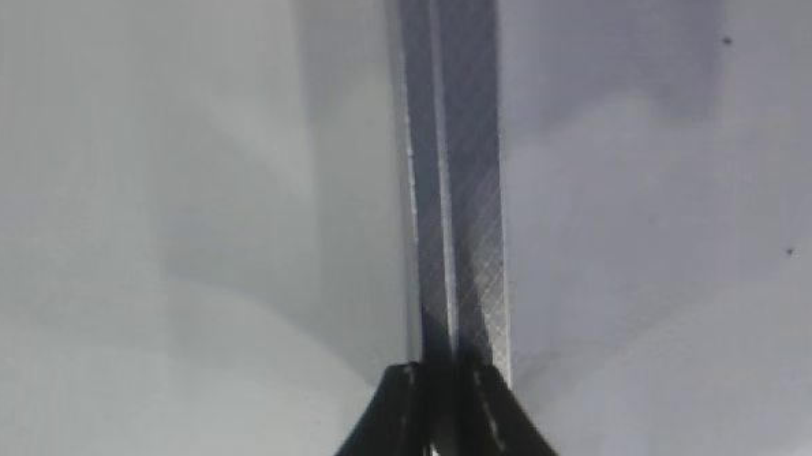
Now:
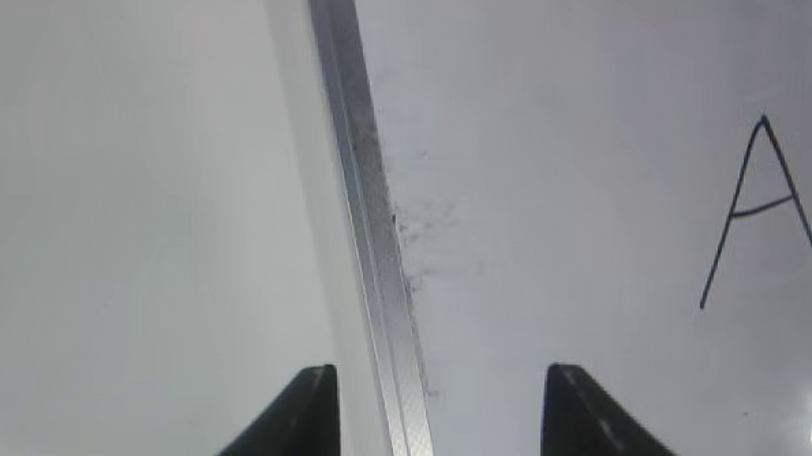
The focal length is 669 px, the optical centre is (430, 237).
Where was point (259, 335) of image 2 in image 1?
out of view
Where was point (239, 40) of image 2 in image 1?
[230, 245]
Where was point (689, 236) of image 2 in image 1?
out of view
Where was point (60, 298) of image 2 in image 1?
out of view
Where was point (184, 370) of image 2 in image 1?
out of view
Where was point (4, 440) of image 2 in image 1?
out of view
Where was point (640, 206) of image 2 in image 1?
out of view
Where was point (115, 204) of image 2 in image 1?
out of view
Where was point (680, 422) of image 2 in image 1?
out of view
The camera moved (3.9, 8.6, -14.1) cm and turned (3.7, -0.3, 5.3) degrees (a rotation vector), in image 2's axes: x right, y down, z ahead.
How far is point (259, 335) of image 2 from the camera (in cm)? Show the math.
In image 1: out of view, so can't triangulate
Estimated depth ≈ 27.4 cm
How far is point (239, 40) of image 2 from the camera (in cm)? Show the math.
In image 1: (230, 245)
Lens distortion: small
With the camera's turn undone = (230, 245) rotated by (-3.7, 0.3, -5.3) degrees = (237, 307)
Shift in y = 307 - 40 = 267 px
Pixels from centre = 307 - 237 = 70 px
Depth = (focal length × move down - pixels from centre × move ahead) / shift = (669 × 8.6 - 70 × (-14.1)) / 267 = (5753.4 - (-987)) / 267 = 6740.4 / 267 = 25.2 cm
